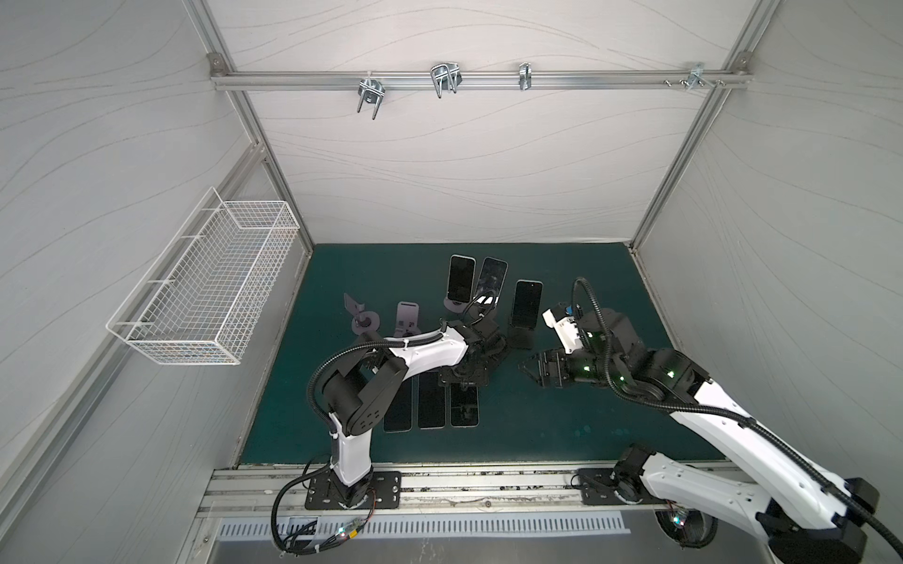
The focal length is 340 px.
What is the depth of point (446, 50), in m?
0.797
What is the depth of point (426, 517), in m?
0.721
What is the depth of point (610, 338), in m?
0.504
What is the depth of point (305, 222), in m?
1.183
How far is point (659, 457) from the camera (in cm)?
64.6
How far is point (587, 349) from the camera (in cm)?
55.0
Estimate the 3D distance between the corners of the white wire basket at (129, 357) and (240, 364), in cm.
16.7
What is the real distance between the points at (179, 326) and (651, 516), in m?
1.024
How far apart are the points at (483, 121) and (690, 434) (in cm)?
81.7
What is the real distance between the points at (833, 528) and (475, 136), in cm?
95.1
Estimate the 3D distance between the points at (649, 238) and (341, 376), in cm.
114.6
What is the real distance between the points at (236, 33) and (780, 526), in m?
1.314
